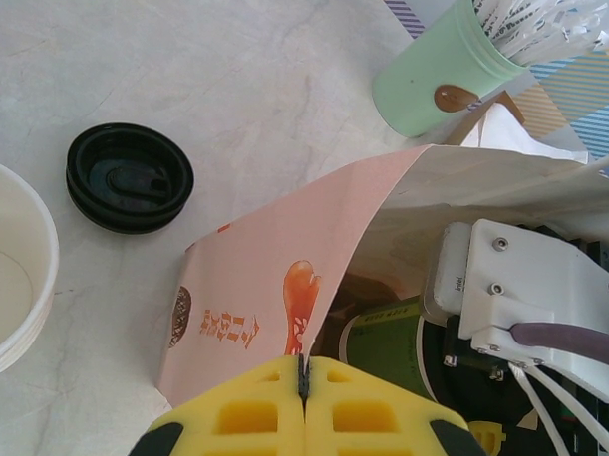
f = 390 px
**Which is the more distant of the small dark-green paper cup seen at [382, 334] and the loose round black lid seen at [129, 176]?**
That would be the loose round black lid.

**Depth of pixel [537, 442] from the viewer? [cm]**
It's roughly 16.2 centimeters from the lens.

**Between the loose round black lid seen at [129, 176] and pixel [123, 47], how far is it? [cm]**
approx 13.9 centimeters

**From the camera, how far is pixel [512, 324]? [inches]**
Depth: 5.2 inches.

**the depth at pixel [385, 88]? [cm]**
Estimated at 50.0 centimeters.

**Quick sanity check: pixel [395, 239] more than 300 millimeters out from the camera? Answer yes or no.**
No.

